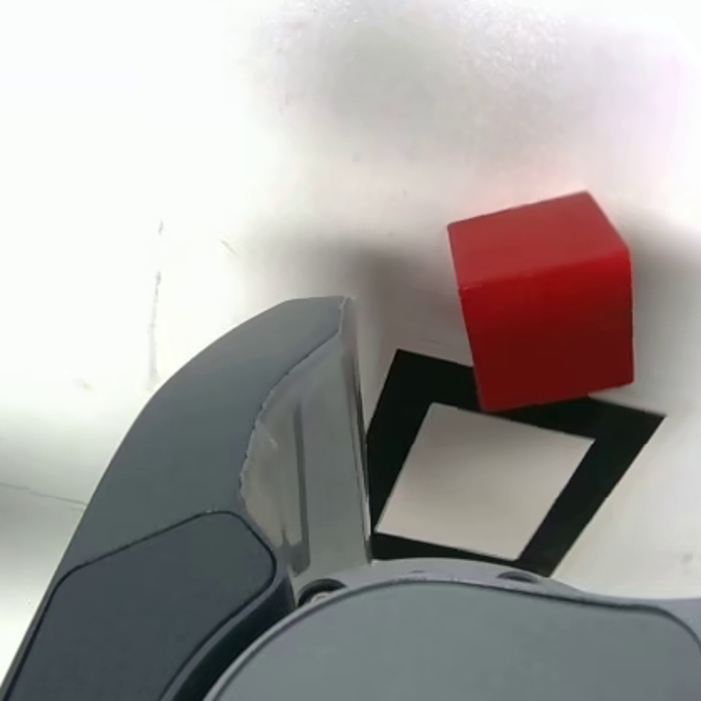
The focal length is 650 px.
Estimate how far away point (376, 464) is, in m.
0.245
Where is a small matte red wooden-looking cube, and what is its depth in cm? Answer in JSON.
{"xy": [544, 267], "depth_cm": 15.5}
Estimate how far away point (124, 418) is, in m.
0.238
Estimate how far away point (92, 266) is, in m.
0.202
